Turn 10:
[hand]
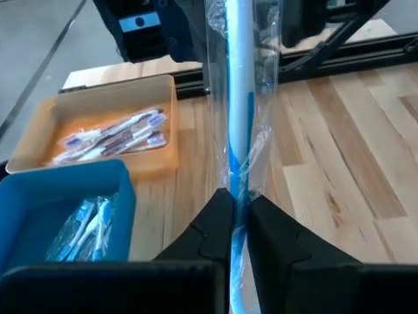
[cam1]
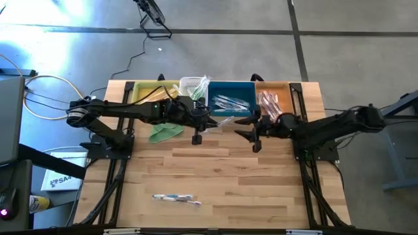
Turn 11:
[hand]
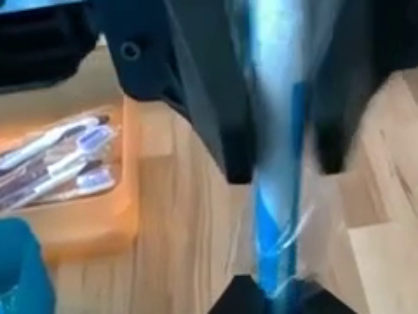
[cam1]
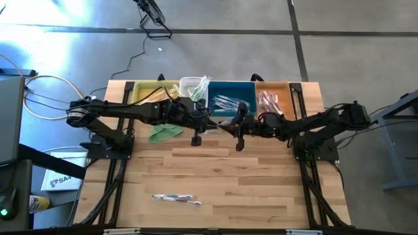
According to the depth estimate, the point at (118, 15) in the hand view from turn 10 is one hundred ninety-seven millimetres from the camera.
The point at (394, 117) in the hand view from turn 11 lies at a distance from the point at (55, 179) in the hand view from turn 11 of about three hundred millimetres.
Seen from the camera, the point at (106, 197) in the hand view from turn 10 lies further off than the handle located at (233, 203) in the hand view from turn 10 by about three hundred twenty-three millimetres.
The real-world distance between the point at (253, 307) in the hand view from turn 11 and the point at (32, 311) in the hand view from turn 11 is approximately three hundred twelve millimetres.
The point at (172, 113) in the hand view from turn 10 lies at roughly four hundred forty-seven millimetres from the camera.
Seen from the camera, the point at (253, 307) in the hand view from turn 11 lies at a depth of eighty-nine millimetres.
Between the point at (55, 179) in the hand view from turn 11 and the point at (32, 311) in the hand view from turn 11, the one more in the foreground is the point at (32, 311) in the hand view from turn 11.
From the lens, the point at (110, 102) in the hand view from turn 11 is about five hundred forty-four millimetres away.
